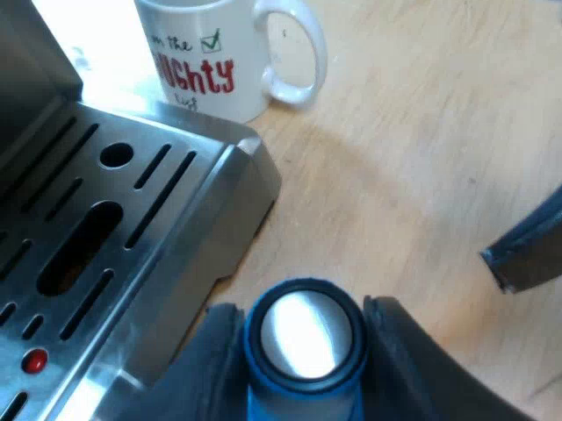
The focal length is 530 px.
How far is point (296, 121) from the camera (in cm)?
37.8
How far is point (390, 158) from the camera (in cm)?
35.1
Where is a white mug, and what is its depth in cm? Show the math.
Position in the image: (216, 53)
Opposite edges: (154, 61), (327, 61)
Size in pixels = 327 − 154 = 173 px
Actual size ≈ 11.3 cm
Distance from the camera = focal length × actual size ÷ size in pixels = 530 × 11.3 ÷ 173 = 34.6 cm
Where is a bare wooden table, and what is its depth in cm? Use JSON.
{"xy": [421, 158], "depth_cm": 34.9}
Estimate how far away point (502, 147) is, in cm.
34.9
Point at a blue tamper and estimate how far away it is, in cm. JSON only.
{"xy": [299, 338], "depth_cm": 10.4}
